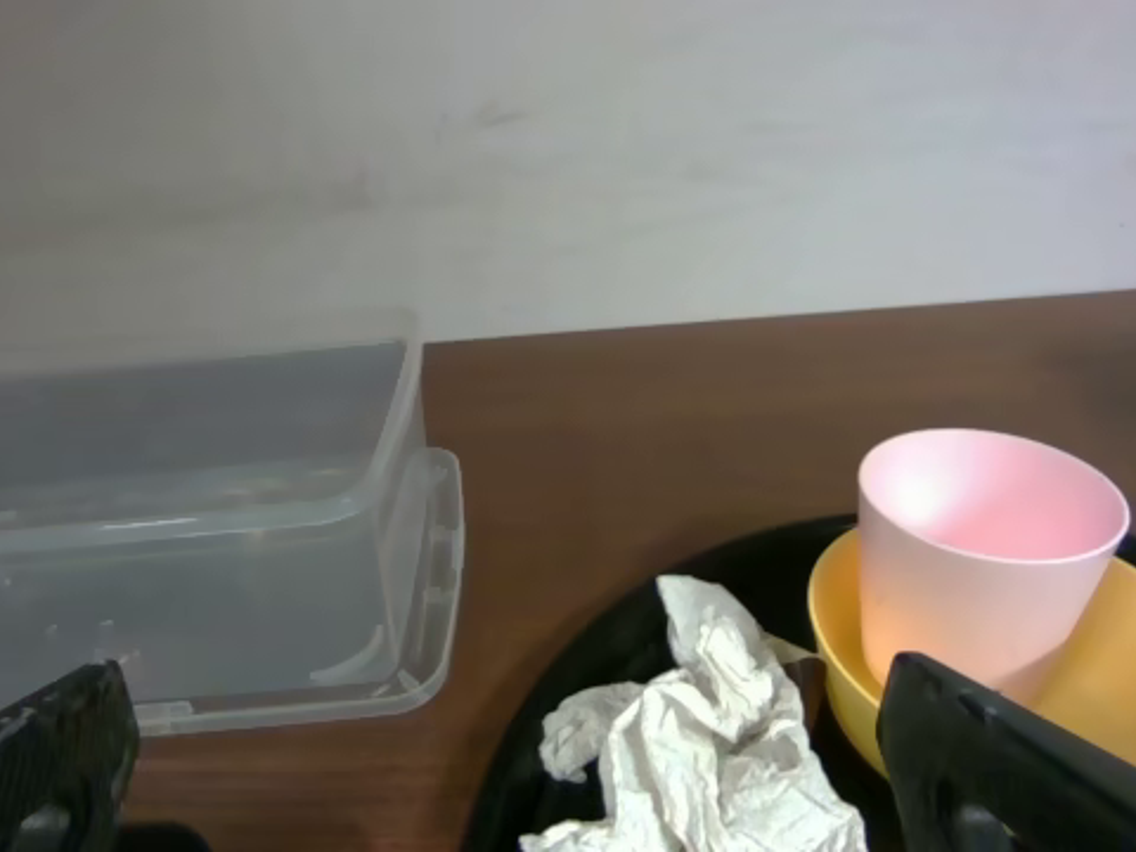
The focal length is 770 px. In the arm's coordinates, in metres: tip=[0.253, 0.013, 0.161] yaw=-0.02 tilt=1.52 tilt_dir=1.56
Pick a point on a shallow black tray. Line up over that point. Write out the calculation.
Shallow black tray: at (760, 564)
Spot straight below the gripper: below the image
Gap right in the image ≈ 0.096 m
Gap up in the image ≈ 0.204 m
Image right, in the arm's axes = (cos(yaw), sin(yaw)) = (cos(-0.02), sin(-0.02)) = (1.000, -0.020)
Image up, in the arm's axes = (-sin(yaw), cos(yaw)) = (0.020, 1.000)
Move = gap right * image right + gap up * image up = 0.096 * (1.000, -0.020) + 0.204 * (0.020, 1.000) = (0.100, 0.202) m
Target = tip + move = (0.253, 0.013) + (0.100, 0.202) = (0.353, 0.215) m
Length of the move = sqrt(0.100^2 + 0.202^2) = 0.225 m
Already lined up (within 0.02 m)? 0.225 >= 0.02, so no
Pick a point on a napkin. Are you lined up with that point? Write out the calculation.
Napkin: at (713, 782)
Spot straight below the gripper: below the image
Gap right in the image ≈ 0.046 m
Gap up in the image ≈ 0.077 m
Image right, in the arm's axes = (cos(yaw), sin(yaw)) = (cos(-0.02), sin(-0.02)) = (1.000, -0.020)
Image up, in the arm's axes = (-sin(yaw), cos(yaw)) = (0.020, 1.000)
Move = gap right * image right + gap up * image up = 0.046 * (1.000, -0.020) + 0.077 * (0.020, 1.000) = (0.048, 0.076) m
Target = tip + move = (0.253, 0.013) + (0.048, 0.076) = (0.301, 0.089) m
Length of the move = sqrt(0.048^2 + 0.076^2) = 0.090 m
Lined up (within 0.02 m)? 0.090 >= 0.02, so no
